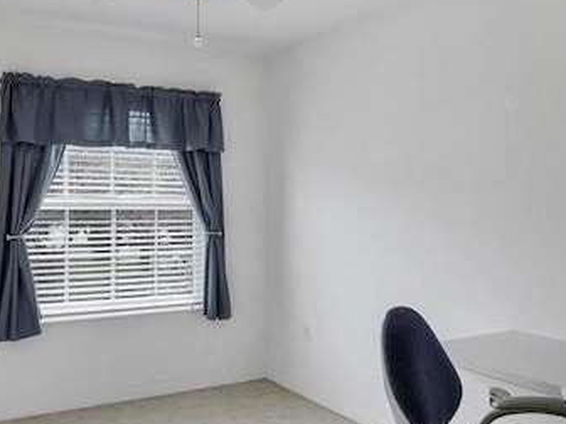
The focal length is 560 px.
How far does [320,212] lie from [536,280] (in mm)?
1574

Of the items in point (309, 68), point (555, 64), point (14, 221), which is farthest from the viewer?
point (309, 68)

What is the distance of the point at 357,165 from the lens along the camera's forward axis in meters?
3.75

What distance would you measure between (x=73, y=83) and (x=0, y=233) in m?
1.09

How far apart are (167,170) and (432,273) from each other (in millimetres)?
1997

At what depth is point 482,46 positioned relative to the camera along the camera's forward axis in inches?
119

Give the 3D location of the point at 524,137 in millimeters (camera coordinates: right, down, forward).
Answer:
(1121, -352, 2845)

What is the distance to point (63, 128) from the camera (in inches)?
141

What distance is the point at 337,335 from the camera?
3.87 metres

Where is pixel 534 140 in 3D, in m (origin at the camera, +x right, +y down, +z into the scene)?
(1.15, -0.33, 2.81)

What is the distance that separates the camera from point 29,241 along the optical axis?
355 centimetres

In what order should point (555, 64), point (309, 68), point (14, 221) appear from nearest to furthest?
point (555, 64), point (14, 221), point (309, 68)

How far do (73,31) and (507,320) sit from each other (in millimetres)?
3128

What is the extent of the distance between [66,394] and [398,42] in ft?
10.2

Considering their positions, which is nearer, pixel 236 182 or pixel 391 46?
pixel 391 46

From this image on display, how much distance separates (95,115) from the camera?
12.2 ft

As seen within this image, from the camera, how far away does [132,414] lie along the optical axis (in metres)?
3.66

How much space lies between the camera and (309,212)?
414cm

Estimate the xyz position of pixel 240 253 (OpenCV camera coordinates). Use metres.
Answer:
(-0.35, 0.33, 4.45)

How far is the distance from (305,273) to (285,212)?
1.65ft

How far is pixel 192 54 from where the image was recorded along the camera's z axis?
417 centimetres

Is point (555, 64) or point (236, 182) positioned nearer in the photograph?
point (555, 64)

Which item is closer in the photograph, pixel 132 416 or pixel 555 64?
pixel 555 64
